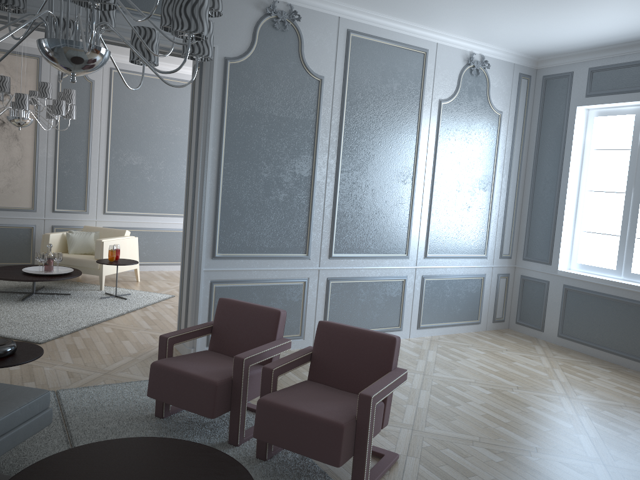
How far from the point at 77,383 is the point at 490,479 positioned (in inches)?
96.8

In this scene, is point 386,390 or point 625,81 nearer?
point 386,390

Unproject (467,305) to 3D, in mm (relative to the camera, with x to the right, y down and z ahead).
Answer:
(1450, 736, 5438)

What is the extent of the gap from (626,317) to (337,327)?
3.13 metres

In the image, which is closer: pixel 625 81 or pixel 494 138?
pixel 625 81

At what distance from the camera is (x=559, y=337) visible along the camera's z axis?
527 centimetres

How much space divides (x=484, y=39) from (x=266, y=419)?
3947 millimetres

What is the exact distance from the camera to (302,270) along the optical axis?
4435 millimetres

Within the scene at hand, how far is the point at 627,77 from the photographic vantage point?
477 centimetres

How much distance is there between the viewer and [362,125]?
180 inches

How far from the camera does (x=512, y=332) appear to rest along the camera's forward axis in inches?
221

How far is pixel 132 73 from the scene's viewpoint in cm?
705

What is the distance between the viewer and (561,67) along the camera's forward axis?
17.5 feet

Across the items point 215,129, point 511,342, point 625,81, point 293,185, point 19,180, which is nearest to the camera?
point 215,129

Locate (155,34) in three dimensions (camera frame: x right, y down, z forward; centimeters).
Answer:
(-68, -81, 229)

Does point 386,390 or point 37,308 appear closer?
point 386,390

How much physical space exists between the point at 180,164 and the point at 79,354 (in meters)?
3.97

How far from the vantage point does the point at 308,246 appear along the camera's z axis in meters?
4.43

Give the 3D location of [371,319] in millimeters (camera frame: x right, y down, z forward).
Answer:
(451, 776, 4848)

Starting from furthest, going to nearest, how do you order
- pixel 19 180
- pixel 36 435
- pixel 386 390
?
pixel 19 180
pixel 36 435
pixel 386 390

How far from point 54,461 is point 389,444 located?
1.65 m

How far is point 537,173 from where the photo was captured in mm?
5529

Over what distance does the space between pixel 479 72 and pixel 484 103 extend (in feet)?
0.97
